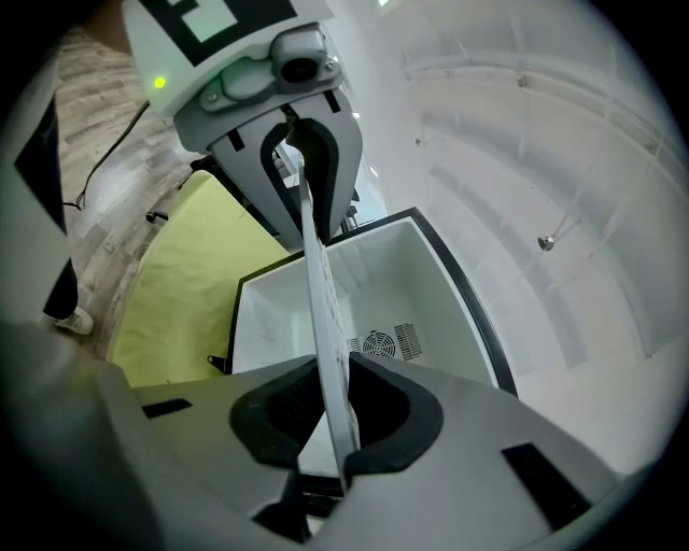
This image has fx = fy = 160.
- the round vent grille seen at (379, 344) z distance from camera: 38.4 cm.
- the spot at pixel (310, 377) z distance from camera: 7.7 cm.
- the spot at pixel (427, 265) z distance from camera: 27.0 cm.
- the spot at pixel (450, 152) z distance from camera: 243.1 cm.
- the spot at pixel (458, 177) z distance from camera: 259.1 cm.
